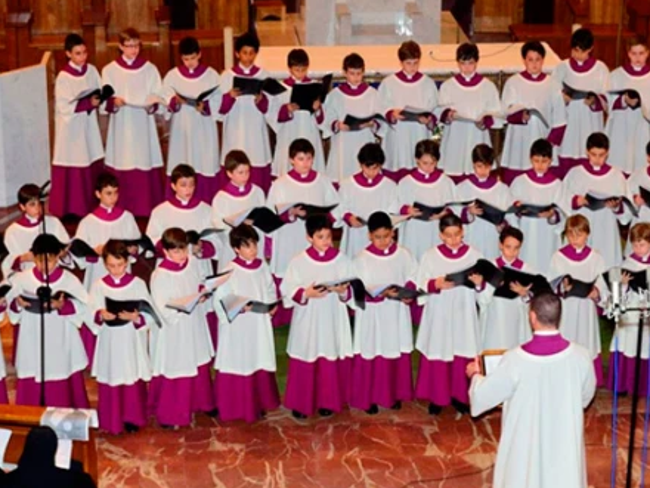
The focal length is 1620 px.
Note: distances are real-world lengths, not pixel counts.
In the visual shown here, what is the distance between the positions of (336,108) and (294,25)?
317 centimetres

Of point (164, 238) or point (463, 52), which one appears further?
point (463, 52)

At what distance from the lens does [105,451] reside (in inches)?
392

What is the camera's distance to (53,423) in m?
8.03

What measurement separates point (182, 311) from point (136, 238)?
0.91 meters

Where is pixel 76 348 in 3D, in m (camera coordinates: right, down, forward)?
(-1.54, 0.64, 10.08)

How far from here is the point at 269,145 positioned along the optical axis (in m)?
12.4

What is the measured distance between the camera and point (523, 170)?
12403mm

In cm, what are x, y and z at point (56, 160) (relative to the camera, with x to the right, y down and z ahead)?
(-199, -62, 1210)

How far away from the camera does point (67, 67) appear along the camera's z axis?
39.6ft

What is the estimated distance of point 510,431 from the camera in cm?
817

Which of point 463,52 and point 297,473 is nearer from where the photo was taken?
point 297,473

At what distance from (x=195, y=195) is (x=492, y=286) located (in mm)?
2391

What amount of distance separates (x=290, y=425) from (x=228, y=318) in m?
0.86

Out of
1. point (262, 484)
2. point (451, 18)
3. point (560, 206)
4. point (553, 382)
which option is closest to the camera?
point (553, 382)

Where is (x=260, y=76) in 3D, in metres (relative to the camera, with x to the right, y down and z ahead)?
(-0.48, -1.25, 12.10)

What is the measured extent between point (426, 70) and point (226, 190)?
2456 millimetres

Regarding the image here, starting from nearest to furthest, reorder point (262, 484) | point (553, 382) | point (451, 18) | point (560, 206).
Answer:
1. point (553, 382)
2. point (262, 484)
3. point (560, 206)
4. point (451, 18)

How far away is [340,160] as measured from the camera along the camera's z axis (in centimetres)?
1213

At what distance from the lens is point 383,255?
1022 cm

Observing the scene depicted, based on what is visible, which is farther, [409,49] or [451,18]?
[451,18]

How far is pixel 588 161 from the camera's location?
37.7 feet

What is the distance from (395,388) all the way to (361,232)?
1.44 m
